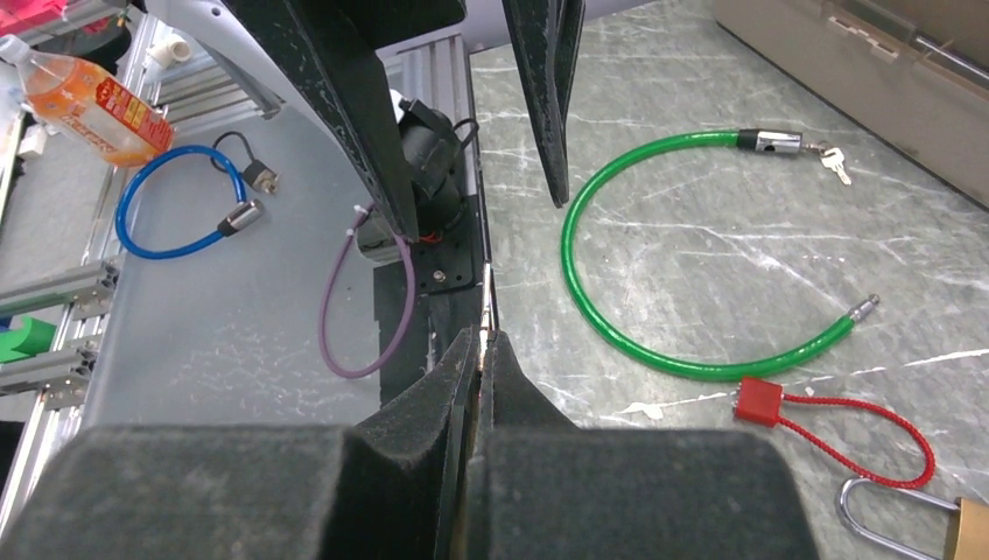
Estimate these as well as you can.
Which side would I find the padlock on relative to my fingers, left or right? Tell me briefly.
From the hand's current position, the padlock is to the right.
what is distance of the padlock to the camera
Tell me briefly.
The camera sees the padlock at a depth of 34.1cm.
